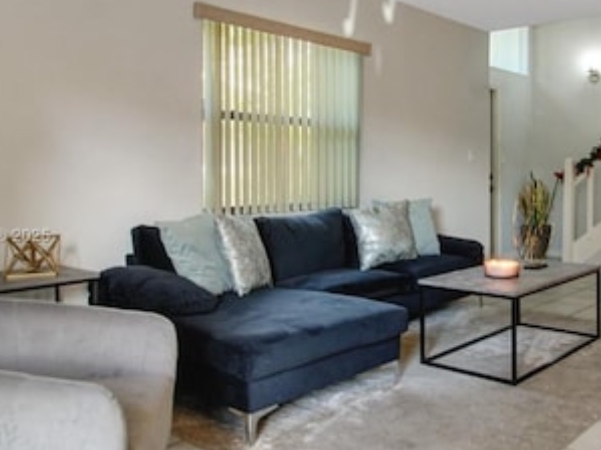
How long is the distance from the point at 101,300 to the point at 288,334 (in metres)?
1.24

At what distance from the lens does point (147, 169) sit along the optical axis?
13.2 ft

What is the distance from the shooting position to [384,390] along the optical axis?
3.22 m

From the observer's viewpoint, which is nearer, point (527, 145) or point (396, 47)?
point (396, 47)

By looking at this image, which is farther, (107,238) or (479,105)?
(479,105)

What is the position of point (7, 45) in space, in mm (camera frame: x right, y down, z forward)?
(-1401, -888, 3533)

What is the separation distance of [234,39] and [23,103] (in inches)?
54.2

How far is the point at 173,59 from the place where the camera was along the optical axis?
13.4 ft

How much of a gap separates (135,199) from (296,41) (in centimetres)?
166

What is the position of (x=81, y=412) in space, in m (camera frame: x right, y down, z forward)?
(-0.49, 0.44, 1.59)

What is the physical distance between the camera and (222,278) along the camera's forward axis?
12.2 feet

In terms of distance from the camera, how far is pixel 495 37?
758 cm

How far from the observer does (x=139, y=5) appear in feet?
13.0

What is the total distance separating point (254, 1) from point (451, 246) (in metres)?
2.37

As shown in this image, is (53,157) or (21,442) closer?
(21,442)

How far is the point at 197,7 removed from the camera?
4168 millimetres

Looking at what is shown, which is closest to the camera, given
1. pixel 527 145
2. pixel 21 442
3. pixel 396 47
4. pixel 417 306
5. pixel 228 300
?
pixel 21 442

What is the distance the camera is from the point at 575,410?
276 cm

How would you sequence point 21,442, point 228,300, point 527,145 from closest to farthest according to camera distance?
point 21,442 → point 228,300 → point 527,145

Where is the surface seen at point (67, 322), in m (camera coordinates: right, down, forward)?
(-0.72, 0.32, 2.23)

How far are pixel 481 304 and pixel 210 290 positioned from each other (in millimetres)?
2517

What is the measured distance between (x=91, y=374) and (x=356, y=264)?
2.74m

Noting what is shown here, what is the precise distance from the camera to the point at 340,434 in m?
2.74
